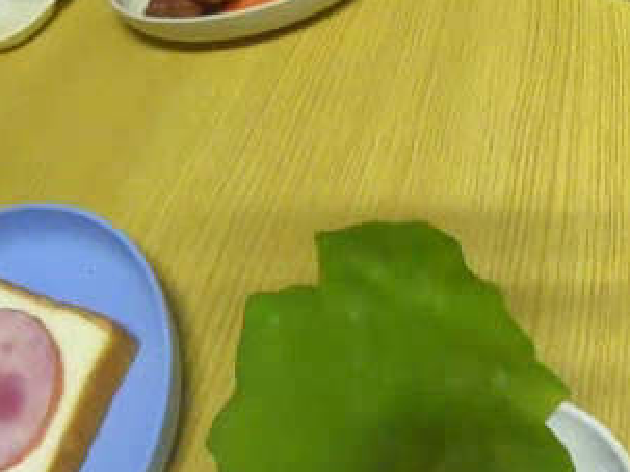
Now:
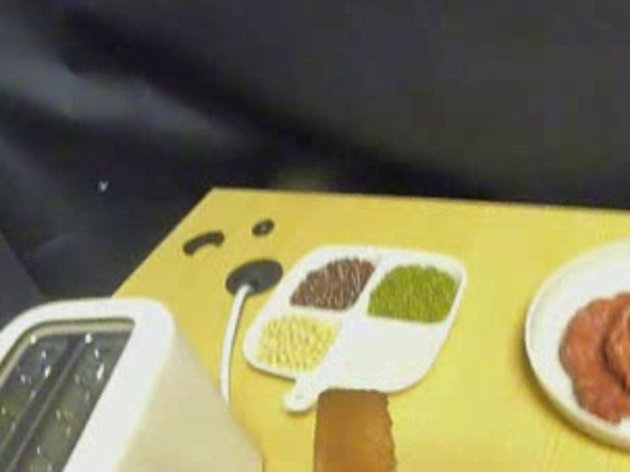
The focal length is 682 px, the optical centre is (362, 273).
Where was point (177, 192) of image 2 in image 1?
out of view
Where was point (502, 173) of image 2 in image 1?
out of view
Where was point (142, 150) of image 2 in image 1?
out of view
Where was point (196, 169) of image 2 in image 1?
out of view
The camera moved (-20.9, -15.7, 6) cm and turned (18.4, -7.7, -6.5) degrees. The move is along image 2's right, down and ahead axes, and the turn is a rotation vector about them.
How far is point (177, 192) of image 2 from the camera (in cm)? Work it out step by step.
Same point in image 1: out of view, so can't triangulate
Estimated depth ≈ 85.7 cm
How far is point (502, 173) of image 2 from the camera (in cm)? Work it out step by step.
Same point in image 1: out of view, so can't triangulate
Estimated depth ≈ 65.7 cm
